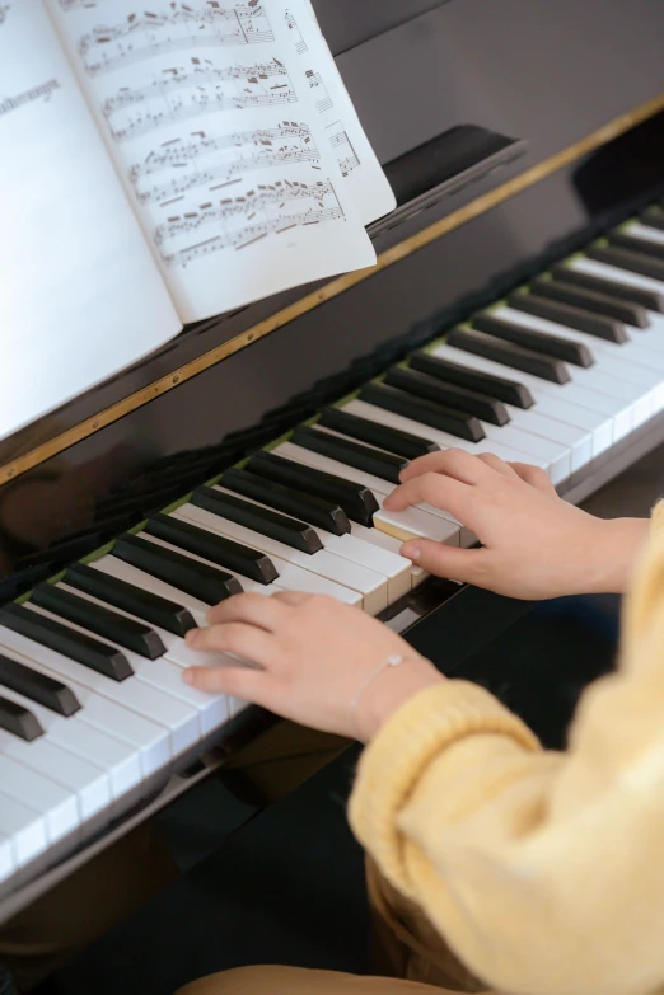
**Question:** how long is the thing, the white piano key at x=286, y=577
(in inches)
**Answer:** roughly 5.7in

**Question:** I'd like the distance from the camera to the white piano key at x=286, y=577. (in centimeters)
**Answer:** roughly 119.4cm

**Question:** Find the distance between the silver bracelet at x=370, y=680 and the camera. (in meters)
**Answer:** roughly 1.039m

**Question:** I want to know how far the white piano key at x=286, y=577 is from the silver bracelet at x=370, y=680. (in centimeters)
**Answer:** roughly 17.0cm

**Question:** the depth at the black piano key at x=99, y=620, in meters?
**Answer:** roughly 1.157m

